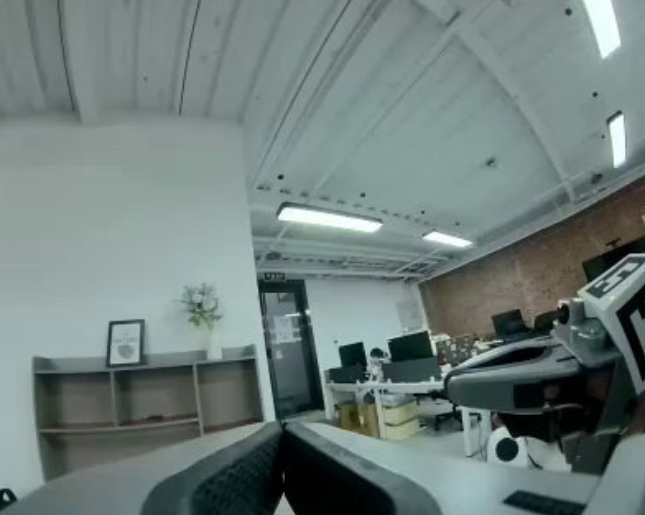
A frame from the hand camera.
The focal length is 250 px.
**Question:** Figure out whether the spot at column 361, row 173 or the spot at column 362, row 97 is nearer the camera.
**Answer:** Closer: the spot at column 362, row 97

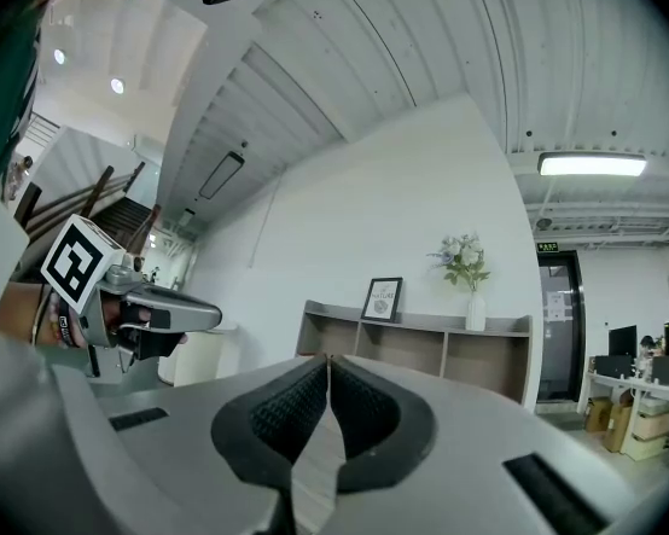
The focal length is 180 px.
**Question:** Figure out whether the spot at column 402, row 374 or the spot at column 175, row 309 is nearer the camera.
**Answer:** Closer: the spot at column 402, row 374

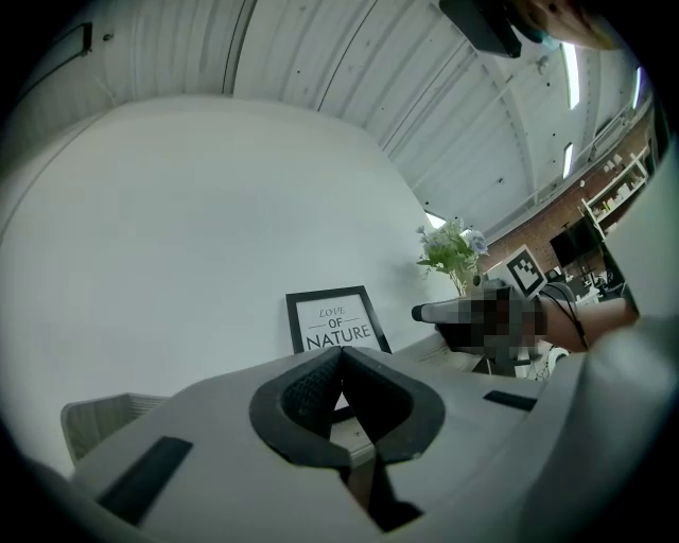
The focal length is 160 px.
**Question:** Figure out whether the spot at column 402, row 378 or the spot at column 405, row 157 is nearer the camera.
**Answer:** Closer: the spot at column 402, row 378

